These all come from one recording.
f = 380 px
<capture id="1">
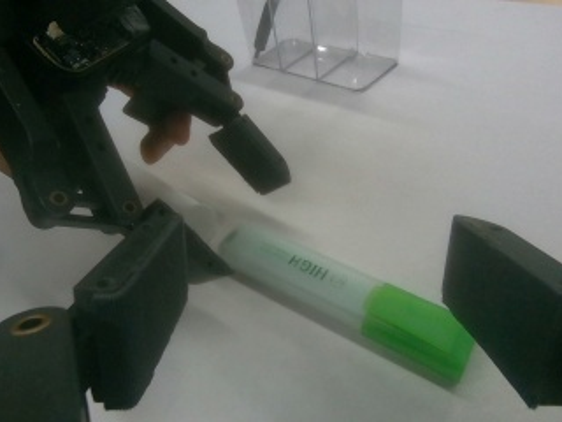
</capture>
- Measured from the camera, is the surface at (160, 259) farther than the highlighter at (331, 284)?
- no
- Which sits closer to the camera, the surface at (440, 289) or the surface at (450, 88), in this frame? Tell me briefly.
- The surface at (440, 289), by the look of it.
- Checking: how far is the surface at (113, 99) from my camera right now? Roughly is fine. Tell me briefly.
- Depth: 36 cm.
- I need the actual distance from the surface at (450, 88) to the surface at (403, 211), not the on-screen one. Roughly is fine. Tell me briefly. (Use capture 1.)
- I get 13 cm.
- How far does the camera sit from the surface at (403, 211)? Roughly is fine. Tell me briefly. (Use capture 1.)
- Maybe 21 cm.
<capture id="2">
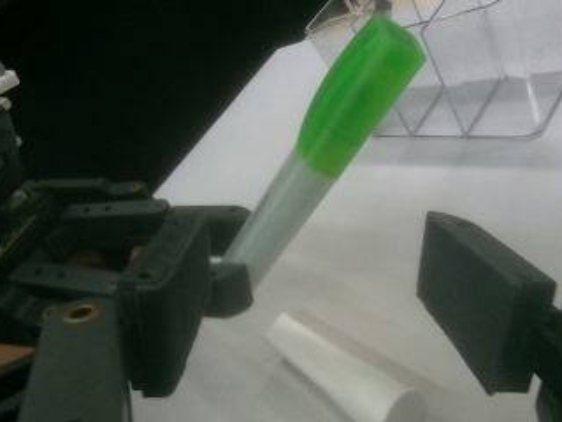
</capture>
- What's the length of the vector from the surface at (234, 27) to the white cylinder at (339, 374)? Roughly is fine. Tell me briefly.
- They're about 133 cm apart.
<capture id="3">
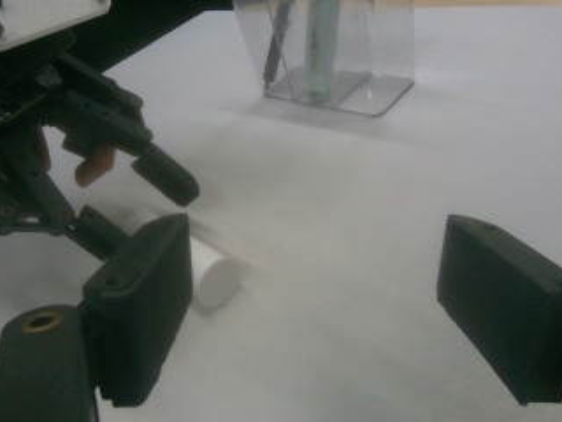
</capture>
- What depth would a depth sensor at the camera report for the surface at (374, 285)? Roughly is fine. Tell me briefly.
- Close to 19 cm.
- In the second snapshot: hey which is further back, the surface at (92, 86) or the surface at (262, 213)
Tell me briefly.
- The surface at (92, 86) is the more distant one.
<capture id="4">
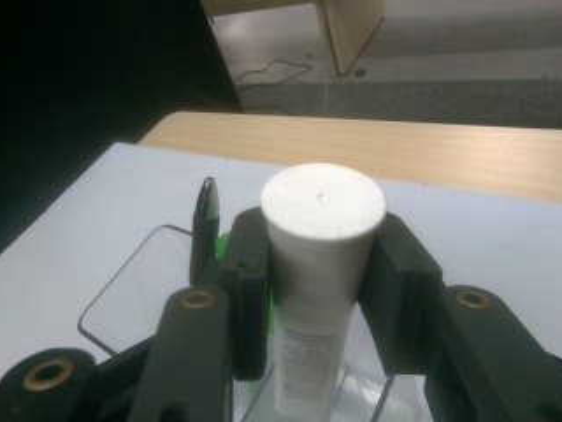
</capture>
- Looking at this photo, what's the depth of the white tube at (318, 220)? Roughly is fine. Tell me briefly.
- About 8 cm from the camera.
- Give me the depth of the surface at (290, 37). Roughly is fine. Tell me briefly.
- 223 cm from the camera.
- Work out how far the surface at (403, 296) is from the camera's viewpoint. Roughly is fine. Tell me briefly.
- Looks like 7 cm.
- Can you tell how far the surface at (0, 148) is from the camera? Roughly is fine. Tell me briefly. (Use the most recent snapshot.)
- Around 90 cm.
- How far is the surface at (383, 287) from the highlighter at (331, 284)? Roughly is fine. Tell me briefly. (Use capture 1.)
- That's roughly 2 cm.
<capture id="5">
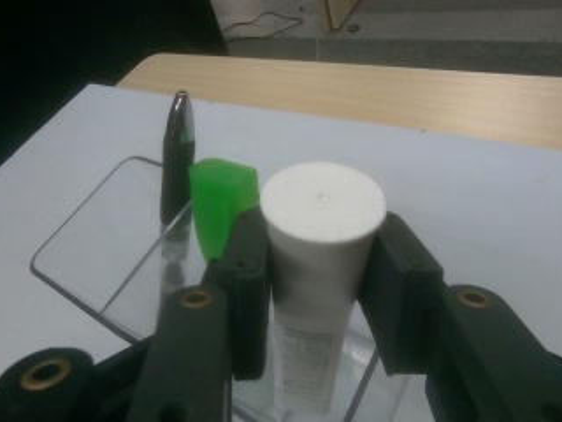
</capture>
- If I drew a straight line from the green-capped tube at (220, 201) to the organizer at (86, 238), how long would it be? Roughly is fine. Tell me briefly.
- Straight line: 7 cm.
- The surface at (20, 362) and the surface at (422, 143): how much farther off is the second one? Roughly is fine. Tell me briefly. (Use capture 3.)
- Just about 20 cm.
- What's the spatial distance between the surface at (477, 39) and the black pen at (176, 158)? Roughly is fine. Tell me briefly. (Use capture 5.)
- About 161 cm, straight-line.
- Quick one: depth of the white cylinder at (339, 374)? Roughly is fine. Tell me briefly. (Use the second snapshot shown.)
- Its depth is about 17 cm.
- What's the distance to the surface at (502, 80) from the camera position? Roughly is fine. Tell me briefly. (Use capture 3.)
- Maybe 28 cm.
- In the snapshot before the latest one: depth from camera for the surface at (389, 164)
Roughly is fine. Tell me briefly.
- Close to 35 cm.
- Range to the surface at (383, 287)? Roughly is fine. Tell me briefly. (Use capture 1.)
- 16 cm, roughly.
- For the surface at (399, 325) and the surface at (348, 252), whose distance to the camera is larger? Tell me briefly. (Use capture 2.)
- The surface at (348, 252), I'd say.
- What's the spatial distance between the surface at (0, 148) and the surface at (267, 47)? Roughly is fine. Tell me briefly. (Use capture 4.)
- About 167 cm.
